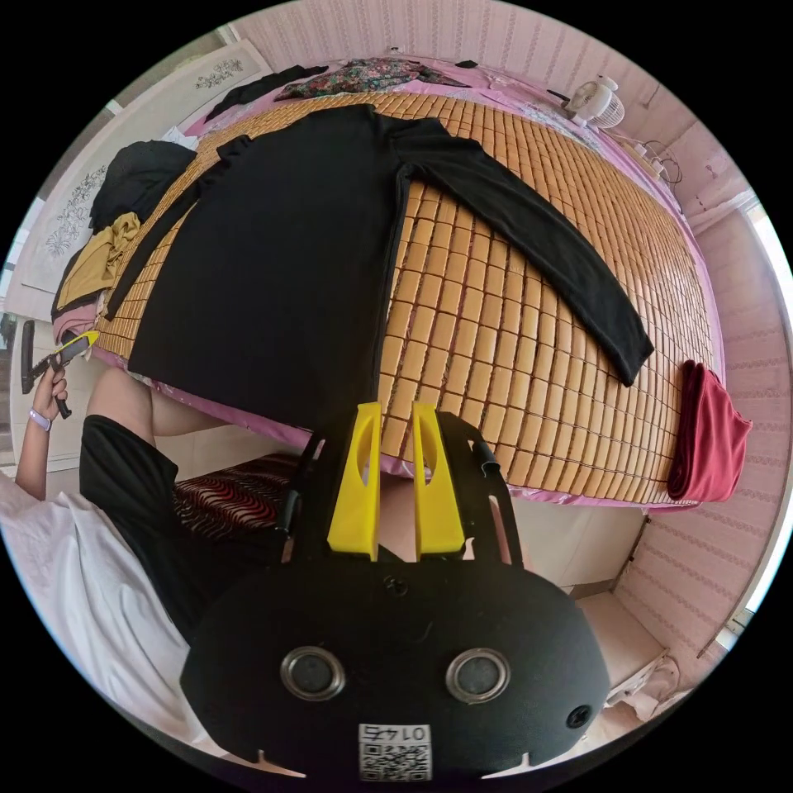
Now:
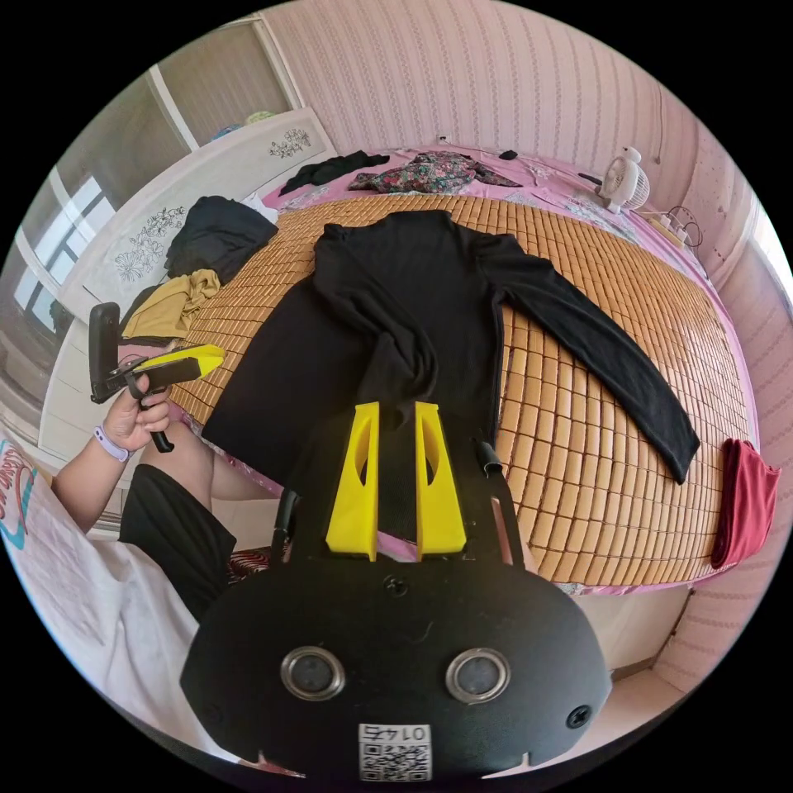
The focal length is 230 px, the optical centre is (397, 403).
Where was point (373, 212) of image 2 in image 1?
[294, 116]
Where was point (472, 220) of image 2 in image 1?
[400, 110]
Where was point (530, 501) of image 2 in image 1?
[431, 380]
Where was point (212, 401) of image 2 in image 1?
[134, 334]
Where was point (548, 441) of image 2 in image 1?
[453, 313]
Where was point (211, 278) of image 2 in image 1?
[131, 220]
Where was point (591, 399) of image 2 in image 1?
[511, 273]
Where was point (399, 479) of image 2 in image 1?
[288, 363]
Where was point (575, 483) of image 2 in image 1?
[488, 362]
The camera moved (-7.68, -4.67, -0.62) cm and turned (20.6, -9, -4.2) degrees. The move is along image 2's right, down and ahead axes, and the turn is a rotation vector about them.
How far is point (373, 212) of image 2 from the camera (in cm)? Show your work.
In image 1: (294, 116)
Lens distortion: too large to triangulate
Estimated depth ≈ 49.7 cm
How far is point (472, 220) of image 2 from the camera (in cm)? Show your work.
In image 1: (400, 110)
Lens distortion: too large to triangulate
Estimated depth ≈ 40.9 cm
